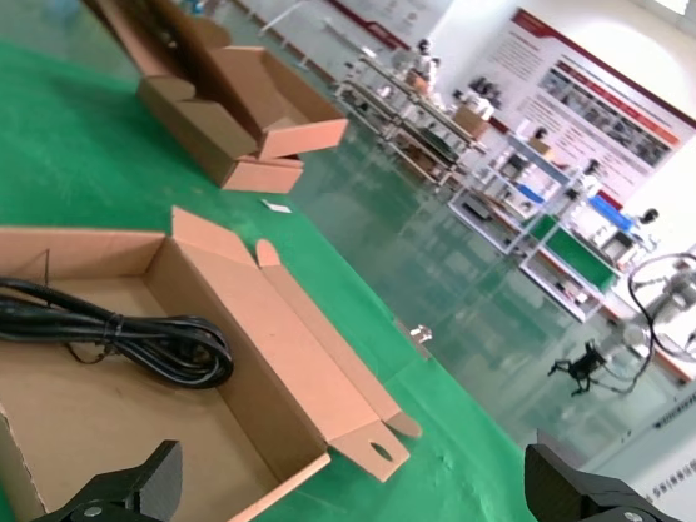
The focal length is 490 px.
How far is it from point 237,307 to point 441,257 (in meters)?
3.47

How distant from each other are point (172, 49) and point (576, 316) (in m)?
4.81

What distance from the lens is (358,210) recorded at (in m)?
3.53

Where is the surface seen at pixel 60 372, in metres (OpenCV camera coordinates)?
(-0.195, 0.076, 0.328)

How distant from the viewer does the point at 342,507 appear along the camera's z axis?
0.39 meters

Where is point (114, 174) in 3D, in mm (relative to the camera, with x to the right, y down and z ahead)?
(-271, -100, 560)

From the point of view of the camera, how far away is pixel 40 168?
1.590ft

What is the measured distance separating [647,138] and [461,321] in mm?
3636

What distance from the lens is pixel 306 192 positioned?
10.425 feet

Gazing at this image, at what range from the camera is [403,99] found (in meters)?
5.88

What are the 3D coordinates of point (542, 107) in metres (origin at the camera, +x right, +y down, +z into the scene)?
(2.240, -1.773, 5.642)

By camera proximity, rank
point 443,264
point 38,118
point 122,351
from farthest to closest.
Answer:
1. point 443,264
2. point 38,118
3. point 122,351

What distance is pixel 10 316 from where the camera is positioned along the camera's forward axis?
30.9 cm

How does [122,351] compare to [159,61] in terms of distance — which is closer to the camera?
[122,351]

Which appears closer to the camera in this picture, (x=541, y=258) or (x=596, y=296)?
(x=596, y=296)

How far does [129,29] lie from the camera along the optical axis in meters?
0.55

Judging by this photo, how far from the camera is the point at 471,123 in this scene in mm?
5204

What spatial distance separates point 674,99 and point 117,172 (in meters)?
5.97

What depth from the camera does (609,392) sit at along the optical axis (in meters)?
3.61

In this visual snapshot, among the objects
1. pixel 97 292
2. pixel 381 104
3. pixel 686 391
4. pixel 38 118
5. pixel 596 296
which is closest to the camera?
pixel 97 292

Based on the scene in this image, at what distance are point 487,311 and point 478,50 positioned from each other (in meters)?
3.91

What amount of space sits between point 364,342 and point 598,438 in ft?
9.07

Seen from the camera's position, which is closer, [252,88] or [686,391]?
[252,88]
